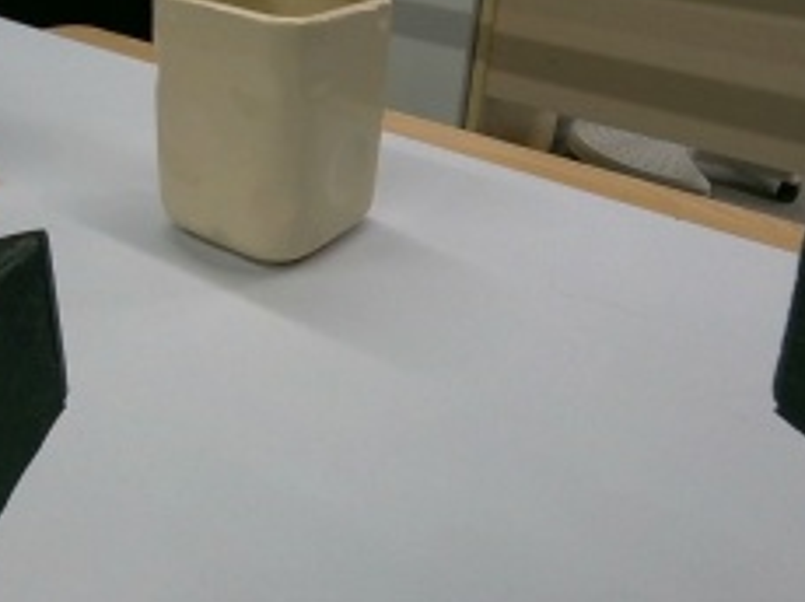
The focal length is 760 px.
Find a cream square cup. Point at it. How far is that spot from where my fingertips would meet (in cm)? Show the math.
Where the fingertips would meet: pixel (411, 254), depth ≈ 11.2 cm
Cream square cup: pixel (267, 36), depth ≈ 27.7 cm
Forward = object depth - fingertip depth = 27.7 - 11.2 = 16.5 cm
Right of the fingertips ≈ -3.9 cm
Down from the fingertips ≈ -6.9 cm
Straight-line distance = √(forward² + right² + down²) = √(16.5² + (-3.9)² + (-6.9)²) = 18.3 cm
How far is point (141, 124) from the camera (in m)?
0.471
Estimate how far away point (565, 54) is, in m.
1.480
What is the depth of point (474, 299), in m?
0.318
